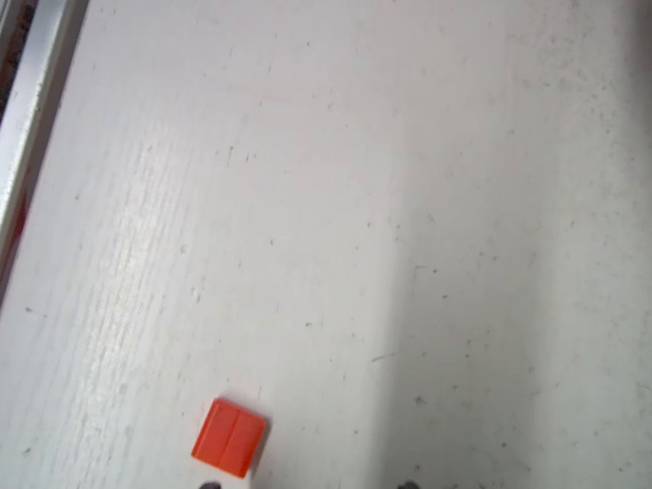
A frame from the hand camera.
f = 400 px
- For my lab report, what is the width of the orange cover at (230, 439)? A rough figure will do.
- Looks like 2 cm.
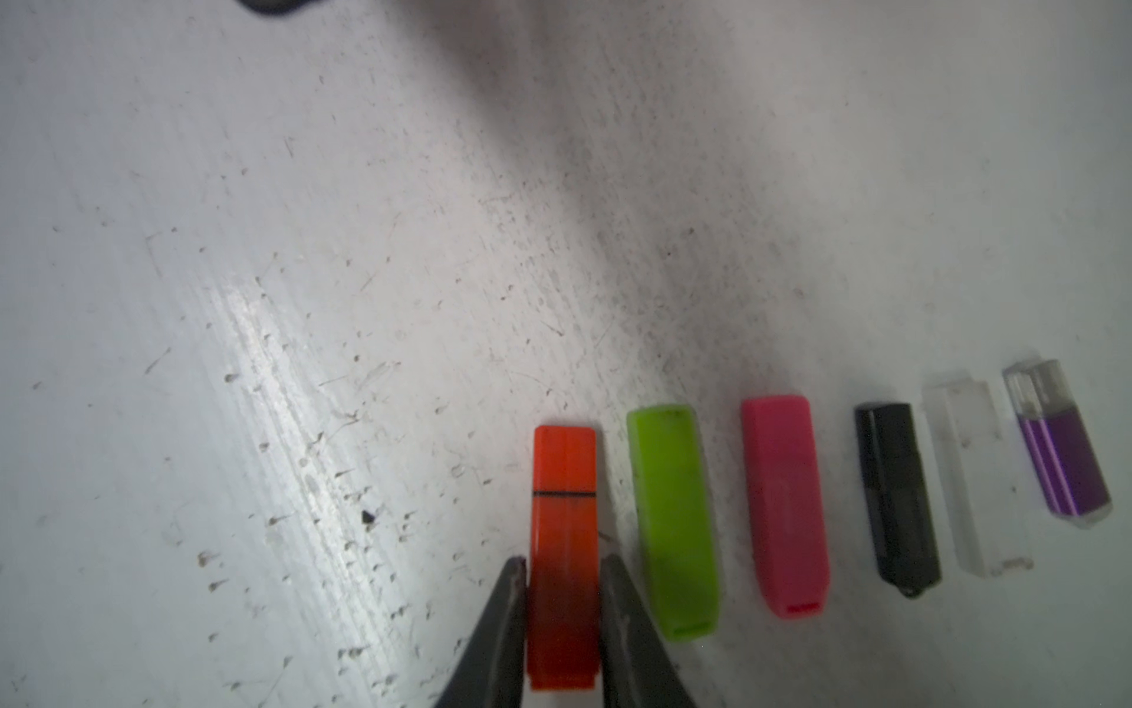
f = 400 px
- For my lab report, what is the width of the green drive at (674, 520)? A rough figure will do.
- Looks like 2 cm.
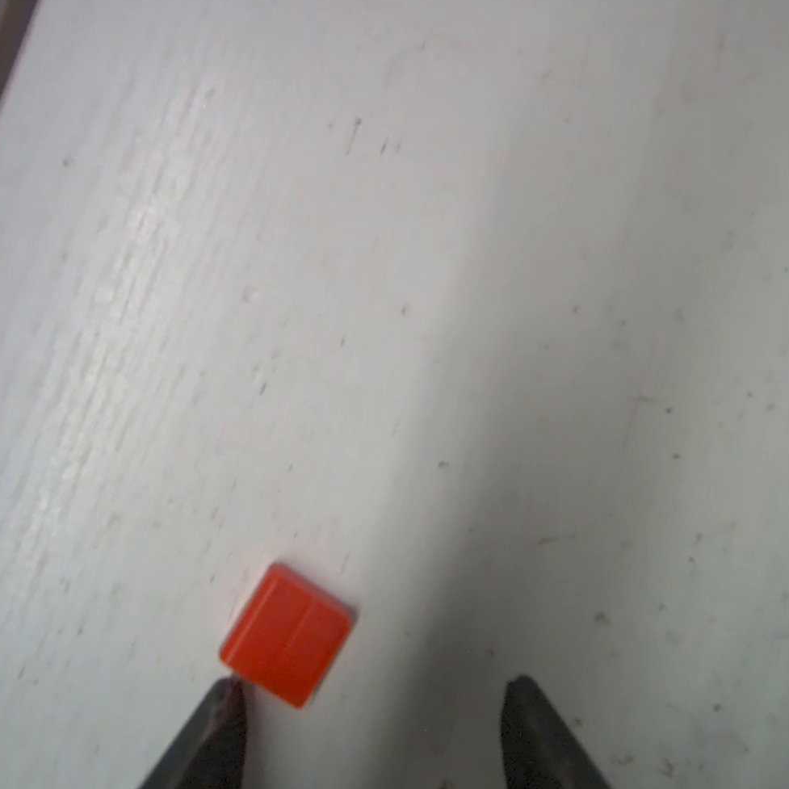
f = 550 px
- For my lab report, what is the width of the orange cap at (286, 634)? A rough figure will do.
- Looks like 2 cm.
